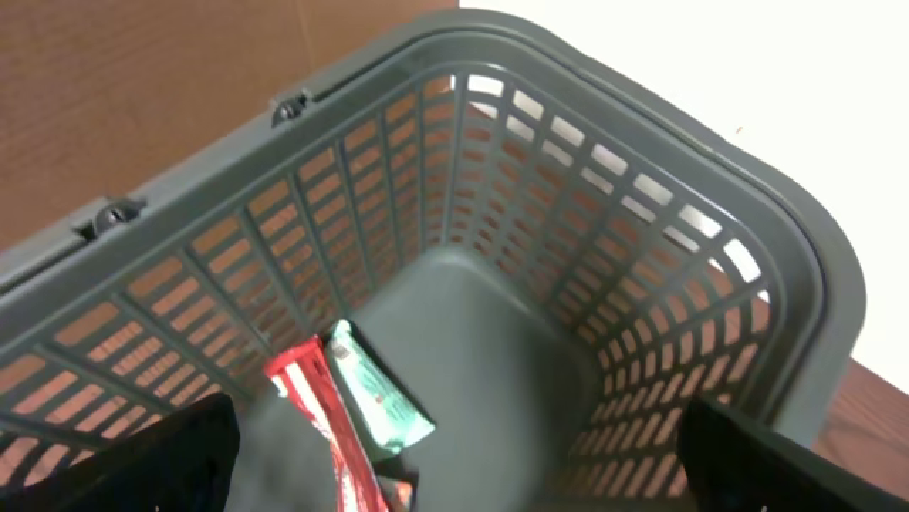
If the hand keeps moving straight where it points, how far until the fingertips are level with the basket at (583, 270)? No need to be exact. About 28 centimeters, forward only.
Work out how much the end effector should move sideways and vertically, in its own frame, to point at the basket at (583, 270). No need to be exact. The gripper should go 11 centimeters right and 11 centimeters down.
